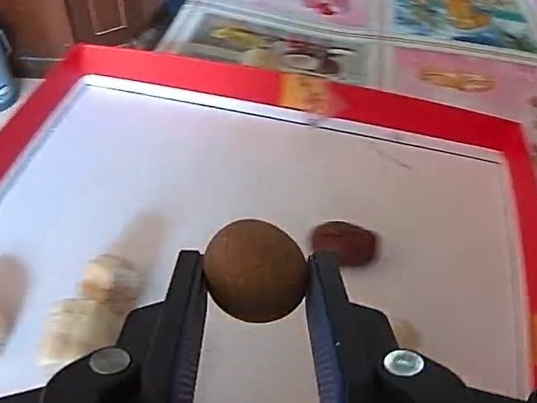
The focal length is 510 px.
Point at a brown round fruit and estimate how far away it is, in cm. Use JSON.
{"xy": [255, 272], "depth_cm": 10.4}
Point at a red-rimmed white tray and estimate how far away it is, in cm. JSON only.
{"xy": [135, 152], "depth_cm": 25.1}
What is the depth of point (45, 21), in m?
1.440
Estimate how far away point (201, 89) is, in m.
0.278
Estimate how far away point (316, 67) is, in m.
0.327
